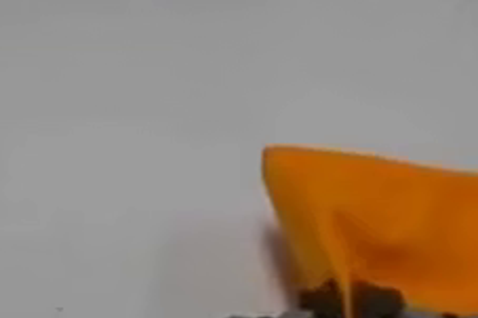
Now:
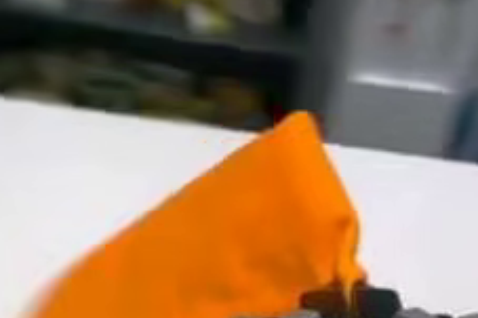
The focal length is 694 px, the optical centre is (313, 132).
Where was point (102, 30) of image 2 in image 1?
out of view
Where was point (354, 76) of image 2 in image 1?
out of view
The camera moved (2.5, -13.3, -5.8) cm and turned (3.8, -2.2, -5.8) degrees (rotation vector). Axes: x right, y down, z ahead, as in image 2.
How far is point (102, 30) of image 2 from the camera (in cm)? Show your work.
Match in image 1: out of view, so can't triangulate
Depth ≈ 157.3 cm
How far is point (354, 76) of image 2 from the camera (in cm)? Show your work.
Match in image 1: out of view, so can't triangulate
Depth ≈ 161.7 cm
